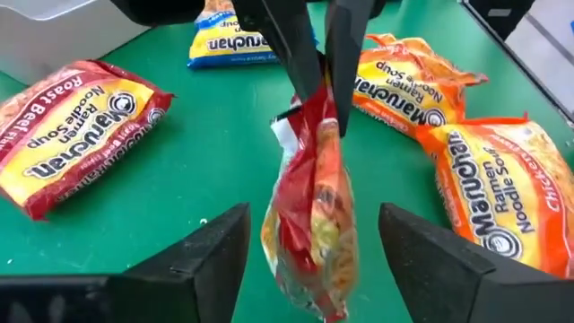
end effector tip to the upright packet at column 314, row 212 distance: 15 millimetres
